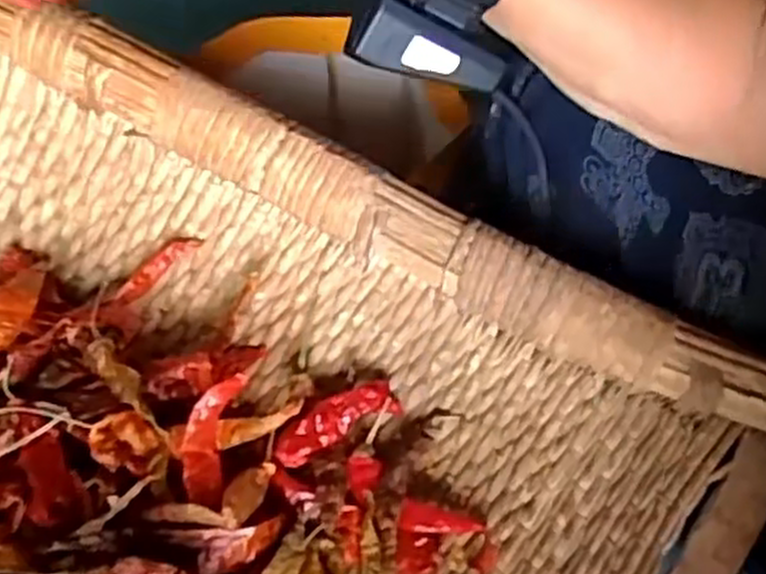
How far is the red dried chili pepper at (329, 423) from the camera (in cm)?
35.9
